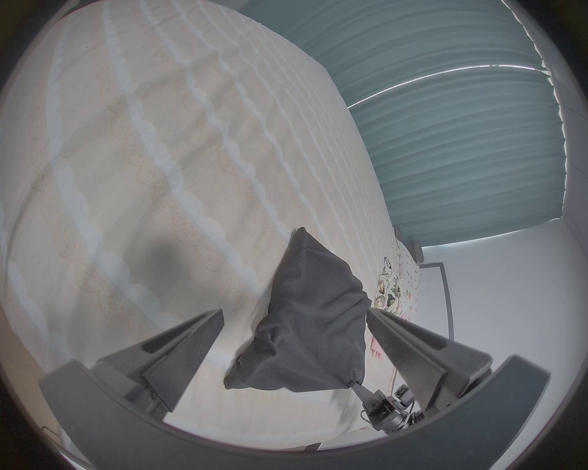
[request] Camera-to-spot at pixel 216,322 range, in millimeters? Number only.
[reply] 82
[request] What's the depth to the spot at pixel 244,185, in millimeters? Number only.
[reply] 165
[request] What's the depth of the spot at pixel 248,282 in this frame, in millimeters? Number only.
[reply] 150
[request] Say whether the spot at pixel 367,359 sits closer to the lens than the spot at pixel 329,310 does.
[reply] No.
